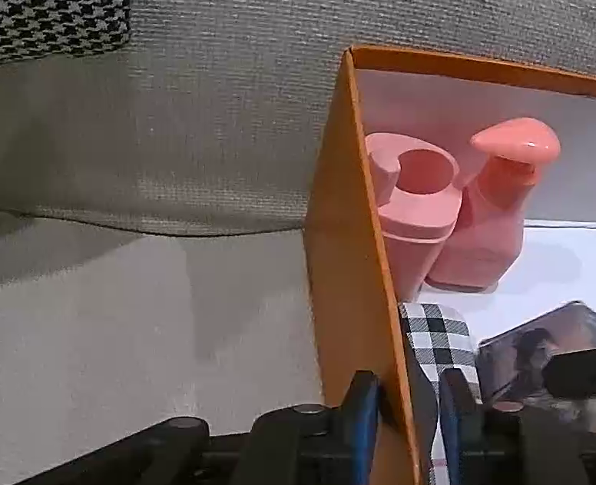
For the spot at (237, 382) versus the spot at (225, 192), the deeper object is the spot at (225, 192).
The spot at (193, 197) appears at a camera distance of 11.3 inches.
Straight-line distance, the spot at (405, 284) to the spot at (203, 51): 5.5 inches.
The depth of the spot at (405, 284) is 10.2 inches.
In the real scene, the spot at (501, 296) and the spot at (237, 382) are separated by 5.7 inches, point to point.
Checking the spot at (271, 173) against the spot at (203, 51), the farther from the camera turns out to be the spot at (271, 173).
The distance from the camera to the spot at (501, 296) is 11.4 inches.
